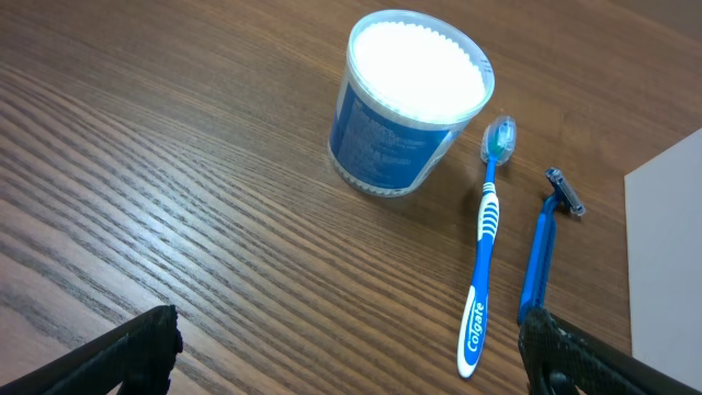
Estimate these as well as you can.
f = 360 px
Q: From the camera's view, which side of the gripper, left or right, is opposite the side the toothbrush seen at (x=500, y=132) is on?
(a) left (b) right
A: (a) left
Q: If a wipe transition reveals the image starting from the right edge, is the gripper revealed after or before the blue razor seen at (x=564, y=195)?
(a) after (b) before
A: (a) after
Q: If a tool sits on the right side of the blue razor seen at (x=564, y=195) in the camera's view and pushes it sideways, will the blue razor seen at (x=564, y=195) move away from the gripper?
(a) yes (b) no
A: (b) no
